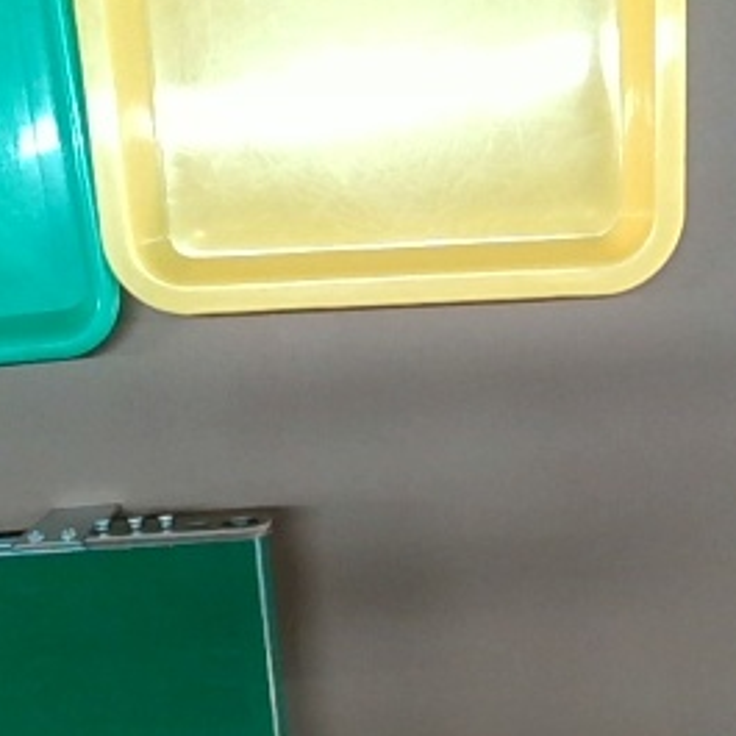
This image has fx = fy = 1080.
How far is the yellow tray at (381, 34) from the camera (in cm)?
47.6
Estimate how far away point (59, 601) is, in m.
0.484
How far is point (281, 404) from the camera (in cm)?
53.3
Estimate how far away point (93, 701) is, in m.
0.496
